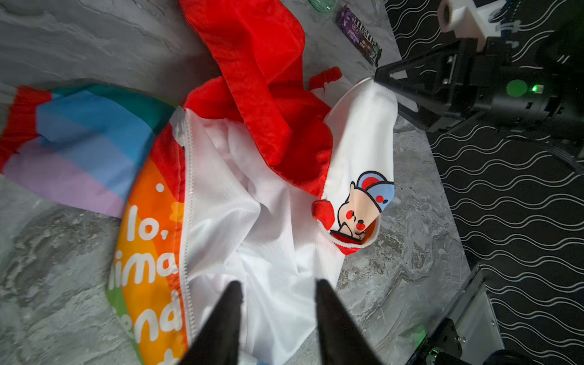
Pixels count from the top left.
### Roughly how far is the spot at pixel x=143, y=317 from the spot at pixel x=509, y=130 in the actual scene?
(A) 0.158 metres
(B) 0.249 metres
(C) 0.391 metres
C

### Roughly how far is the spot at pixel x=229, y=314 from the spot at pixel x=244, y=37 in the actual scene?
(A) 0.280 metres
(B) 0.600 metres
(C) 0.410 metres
A

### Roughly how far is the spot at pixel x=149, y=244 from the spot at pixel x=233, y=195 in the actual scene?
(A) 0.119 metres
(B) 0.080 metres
B

